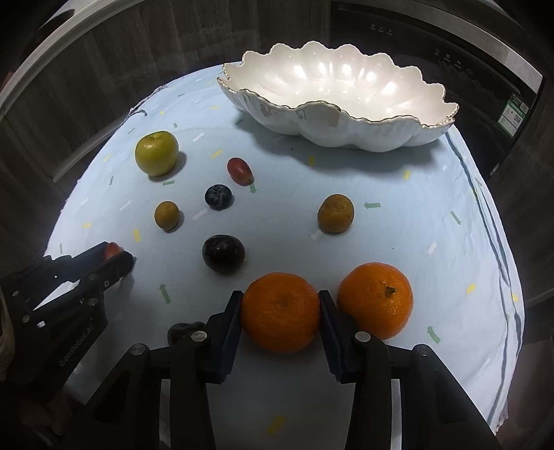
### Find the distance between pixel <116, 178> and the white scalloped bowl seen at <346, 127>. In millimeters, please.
Approximately 260 mm.

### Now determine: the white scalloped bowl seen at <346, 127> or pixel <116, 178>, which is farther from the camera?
Pixel <116, 178>.

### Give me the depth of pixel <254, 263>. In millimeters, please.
Approximately 145 mm.

